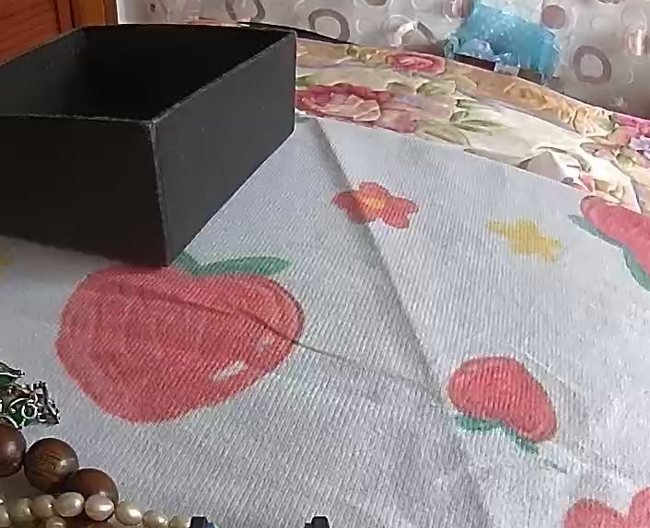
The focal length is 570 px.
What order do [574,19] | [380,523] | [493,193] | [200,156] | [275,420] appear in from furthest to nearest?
[574,19] → [493,193] → [200,156] → [275,420] → [380,523]

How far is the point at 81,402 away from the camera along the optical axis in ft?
0.481

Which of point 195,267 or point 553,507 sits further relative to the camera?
point 195,267

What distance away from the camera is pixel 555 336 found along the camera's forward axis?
0.187m

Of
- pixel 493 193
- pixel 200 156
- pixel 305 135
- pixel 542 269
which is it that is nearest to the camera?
pixel 200 156

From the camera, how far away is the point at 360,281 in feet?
0.653

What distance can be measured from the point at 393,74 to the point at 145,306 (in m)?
1.162

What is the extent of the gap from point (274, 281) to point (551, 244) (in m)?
0.123

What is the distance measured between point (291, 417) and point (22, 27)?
1.288 metres

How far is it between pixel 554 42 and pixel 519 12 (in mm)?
159

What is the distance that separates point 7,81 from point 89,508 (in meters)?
0.223

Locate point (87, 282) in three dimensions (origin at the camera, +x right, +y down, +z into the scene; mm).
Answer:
(-83, 4, 188)

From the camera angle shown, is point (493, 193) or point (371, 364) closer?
point (371, 364)

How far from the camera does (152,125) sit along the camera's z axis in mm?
161

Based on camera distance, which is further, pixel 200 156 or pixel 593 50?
pixel 593 50

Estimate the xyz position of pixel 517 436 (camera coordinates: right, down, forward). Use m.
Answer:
(0.056, 0.047, 0.150)

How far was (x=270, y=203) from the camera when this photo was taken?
0.236 meters

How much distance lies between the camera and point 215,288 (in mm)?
190

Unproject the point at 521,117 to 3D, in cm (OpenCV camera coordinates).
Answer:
(41.2, -32.4, 112.5)

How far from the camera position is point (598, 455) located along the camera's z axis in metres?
0.147

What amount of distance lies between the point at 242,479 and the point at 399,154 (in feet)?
0.647

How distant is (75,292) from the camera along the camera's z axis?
0.184 metres

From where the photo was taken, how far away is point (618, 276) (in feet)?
0.729
